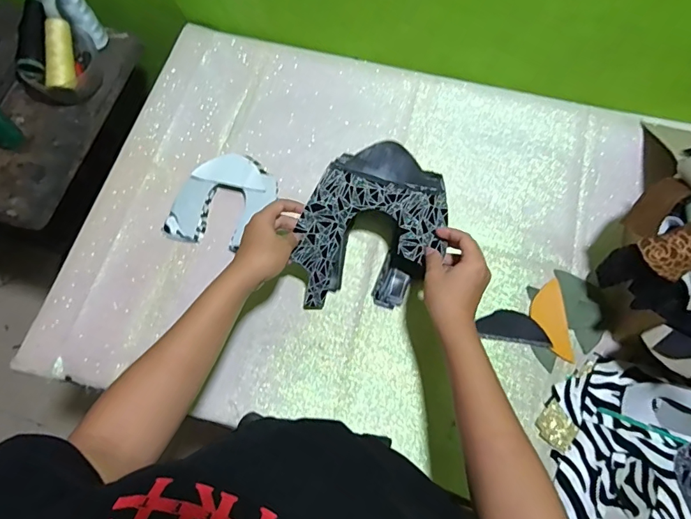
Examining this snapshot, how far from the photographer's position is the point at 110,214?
65.1 cm

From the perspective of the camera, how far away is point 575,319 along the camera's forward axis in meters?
0.61

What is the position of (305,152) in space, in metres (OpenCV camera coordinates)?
(-0.064, -0.168, 0.709)

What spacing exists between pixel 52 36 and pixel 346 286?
609 mm

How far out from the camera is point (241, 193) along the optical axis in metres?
0.66

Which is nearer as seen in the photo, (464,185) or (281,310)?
(281,310)

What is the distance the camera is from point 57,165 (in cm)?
68.8

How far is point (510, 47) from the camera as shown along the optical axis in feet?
2.17

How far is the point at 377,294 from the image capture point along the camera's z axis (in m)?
0.62

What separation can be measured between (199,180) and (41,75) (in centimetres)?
33.6

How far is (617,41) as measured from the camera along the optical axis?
597 millimetres

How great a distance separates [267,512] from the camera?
0.22 meters

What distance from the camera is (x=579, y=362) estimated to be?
0.59 m

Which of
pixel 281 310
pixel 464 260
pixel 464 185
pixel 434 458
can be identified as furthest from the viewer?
pixel 464 185

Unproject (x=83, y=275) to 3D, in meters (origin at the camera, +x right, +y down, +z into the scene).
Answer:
(-0.369, 0.023, 0.616)

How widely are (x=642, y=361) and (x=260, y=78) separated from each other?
2.267 feet

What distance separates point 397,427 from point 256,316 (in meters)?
0.23

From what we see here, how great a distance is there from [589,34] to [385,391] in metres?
0.53

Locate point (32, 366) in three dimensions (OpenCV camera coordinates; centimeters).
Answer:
(-41.4, 14.1, 57.3)

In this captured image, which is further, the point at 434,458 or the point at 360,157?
the point at 360,157

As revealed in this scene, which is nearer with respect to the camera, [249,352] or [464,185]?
[249,352]

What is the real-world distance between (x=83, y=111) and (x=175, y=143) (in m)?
0.19

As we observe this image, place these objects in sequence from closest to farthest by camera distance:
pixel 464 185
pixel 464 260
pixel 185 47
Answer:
pixel 464 260 → pixel 464 185 → pixel 185 47
